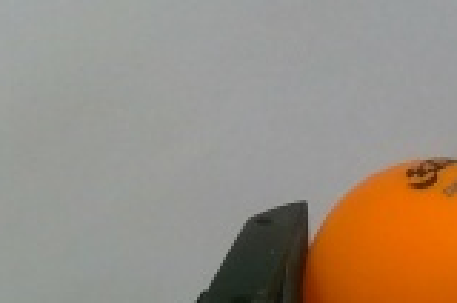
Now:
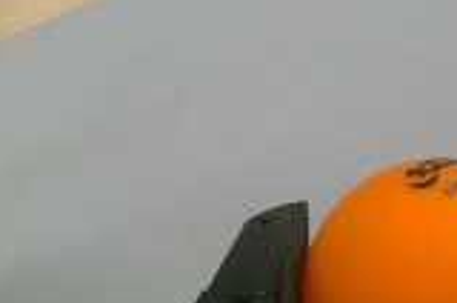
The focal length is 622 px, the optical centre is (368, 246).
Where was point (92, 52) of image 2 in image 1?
out of view
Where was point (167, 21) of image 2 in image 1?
out of view
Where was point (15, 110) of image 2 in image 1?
out of view
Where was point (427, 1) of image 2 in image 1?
out of view
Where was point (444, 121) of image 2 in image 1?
out of view
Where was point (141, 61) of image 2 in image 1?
out of view
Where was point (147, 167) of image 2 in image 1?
out of view
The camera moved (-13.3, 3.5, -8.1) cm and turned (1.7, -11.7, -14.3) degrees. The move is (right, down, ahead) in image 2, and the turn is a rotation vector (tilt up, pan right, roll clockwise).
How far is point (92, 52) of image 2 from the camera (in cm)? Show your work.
Same point in image 1: out of view, so can't triangulate
Depth ~ 28.4 cm
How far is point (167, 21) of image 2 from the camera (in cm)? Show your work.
Same point in image 1: out of view, so can't triangulate
Depth ~ 29.8 cm
